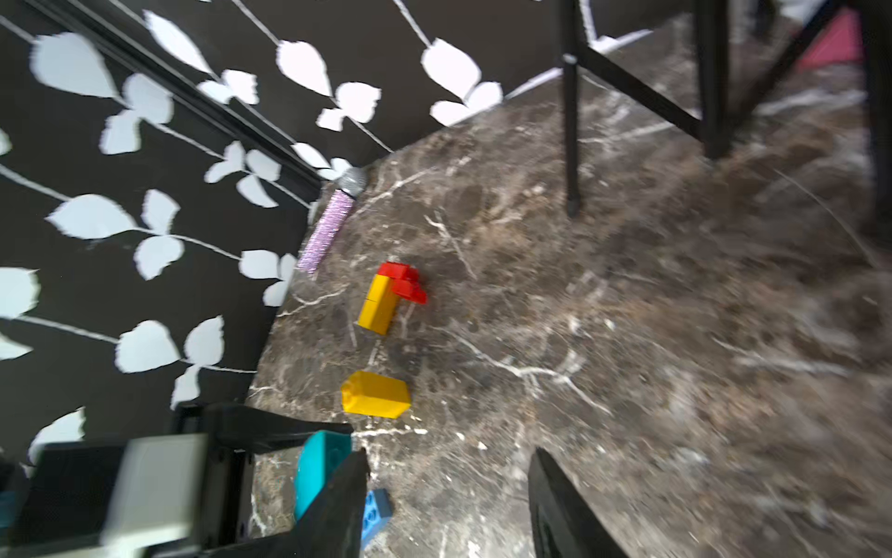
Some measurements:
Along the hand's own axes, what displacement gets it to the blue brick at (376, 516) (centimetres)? left 7.4 cm, down 27.8 cm and forward 14.1 cm
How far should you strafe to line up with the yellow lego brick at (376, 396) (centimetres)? left 7.6 cm
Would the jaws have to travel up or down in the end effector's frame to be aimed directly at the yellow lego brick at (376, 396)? down
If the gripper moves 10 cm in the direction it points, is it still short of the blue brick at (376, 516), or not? yes
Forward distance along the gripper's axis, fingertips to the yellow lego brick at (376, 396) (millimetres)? 203 mm
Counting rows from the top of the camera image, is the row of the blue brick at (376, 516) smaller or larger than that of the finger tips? larger
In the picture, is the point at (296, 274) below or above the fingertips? above
